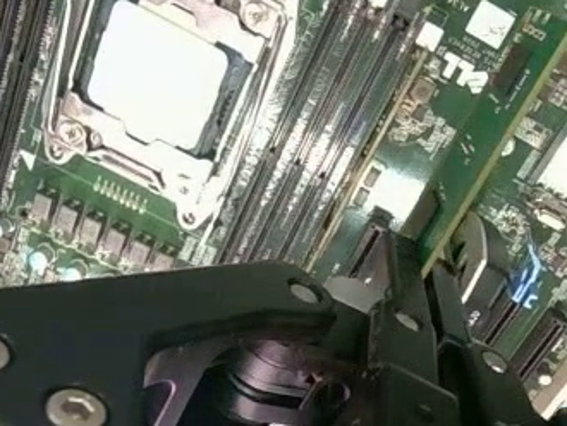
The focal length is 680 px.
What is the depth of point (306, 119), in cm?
24.8
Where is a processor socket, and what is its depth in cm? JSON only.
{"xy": [170, 52], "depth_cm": 23.5}
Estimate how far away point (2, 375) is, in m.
0.069
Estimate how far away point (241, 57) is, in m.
0.236
